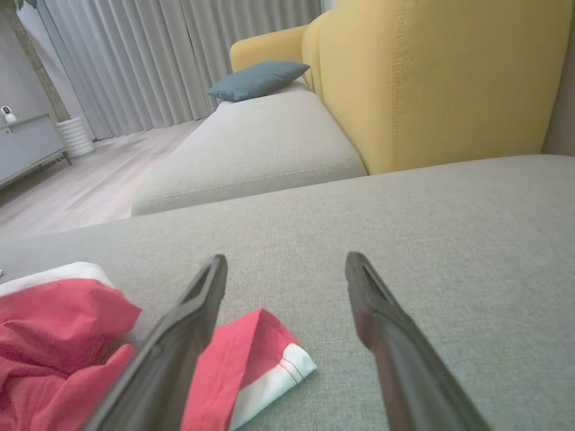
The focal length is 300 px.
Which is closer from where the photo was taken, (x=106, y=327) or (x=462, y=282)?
(x=106, y=327)

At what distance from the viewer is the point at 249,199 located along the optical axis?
462 mm

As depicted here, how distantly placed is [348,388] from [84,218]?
175.3 cm

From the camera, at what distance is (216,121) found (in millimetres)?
1174

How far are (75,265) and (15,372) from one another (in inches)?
3.43

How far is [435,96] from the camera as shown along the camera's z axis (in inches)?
20.05

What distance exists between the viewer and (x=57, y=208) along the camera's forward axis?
178.0 centimetres

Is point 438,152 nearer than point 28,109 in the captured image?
Yes

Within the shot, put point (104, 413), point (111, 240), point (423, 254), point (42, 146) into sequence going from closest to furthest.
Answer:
point (104, 413), point (423, 254), point (111, 240), point (42, 146)

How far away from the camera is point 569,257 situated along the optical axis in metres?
0.237

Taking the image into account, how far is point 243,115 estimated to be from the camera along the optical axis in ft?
3.772

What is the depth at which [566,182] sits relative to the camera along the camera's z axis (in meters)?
0.346

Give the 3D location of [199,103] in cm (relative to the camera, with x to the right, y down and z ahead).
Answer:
(-105.4, -133.6, 363.1)

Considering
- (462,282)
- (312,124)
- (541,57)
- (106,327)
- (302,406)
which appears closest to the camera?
(302,406)

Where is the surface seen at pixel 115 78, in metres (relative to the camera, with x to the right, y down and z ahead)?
(-1.989, -1.585, 3.470)

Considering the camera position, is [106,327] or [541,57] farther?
[541,57]

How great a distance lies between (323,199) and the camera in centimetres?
40.3

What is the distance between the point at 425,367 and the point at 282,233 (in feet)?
0.899

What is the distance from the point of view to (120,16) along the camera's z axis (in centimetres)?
319.6

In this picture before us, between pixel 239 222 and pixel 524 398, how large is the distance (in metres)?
0.312

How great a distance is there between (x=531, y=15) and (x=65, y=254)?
77.2 cm

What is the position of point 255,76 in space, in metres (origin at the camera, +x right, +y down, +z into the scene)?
(-0.177, -0.761, 1.676)

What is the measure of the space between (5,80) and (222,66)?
206.8 centimetres
